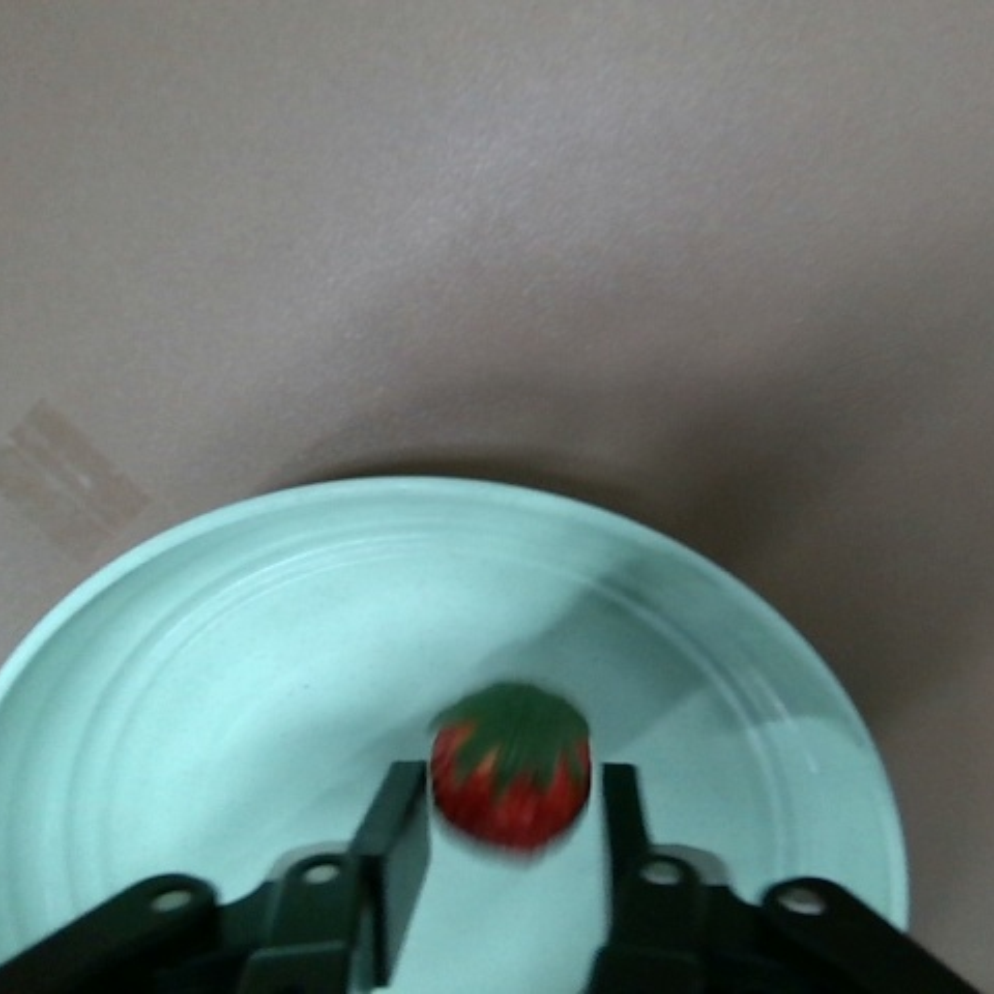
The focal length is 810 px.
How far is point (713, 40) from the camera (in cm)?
14.9
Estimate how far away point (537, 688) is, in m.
0.161
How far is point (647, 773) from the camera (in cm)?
17.8
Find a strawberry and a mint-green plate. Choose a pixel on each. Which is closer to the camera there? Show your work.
Strawberry: at (512, 769), depth ≈ 14.4 cm
Mint-green plate: at (164, 684), depth ≈ 16.9 cm
Comparison: 14.4 < 16.9
Answer: strawberry
